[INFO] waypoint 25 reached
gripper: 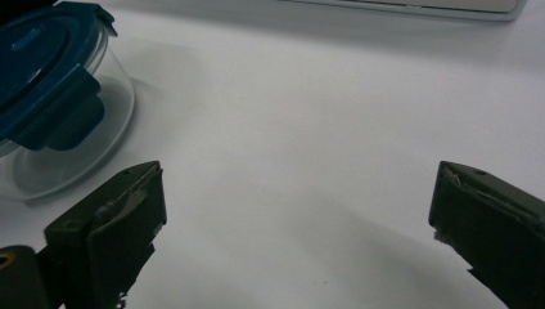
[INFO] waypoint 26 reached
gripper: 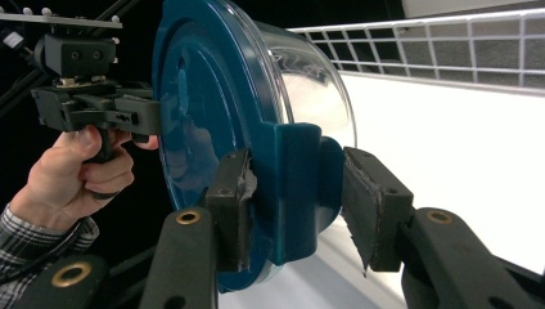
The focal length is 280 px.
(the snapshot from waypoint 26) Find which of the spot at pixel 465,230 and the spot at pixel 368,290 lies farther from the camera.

The spot at pixel 368,290

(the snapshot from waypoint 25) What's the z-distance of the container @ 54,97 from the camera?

141mm

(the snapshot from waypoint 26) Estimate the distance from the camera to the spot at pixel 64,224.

312mm

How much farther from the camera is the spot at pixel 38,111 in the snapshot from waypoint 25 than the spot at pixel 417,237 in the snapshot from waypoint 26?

73mm

